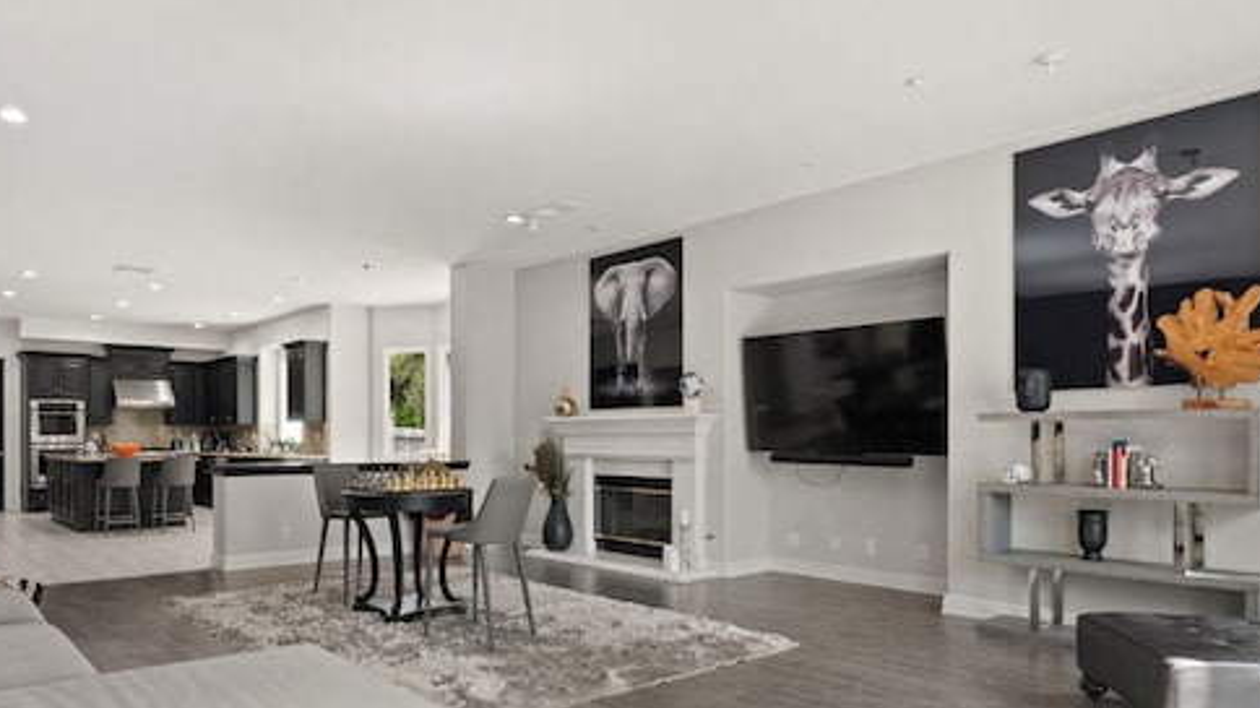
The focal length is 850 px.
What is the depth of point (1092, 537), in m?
4.617
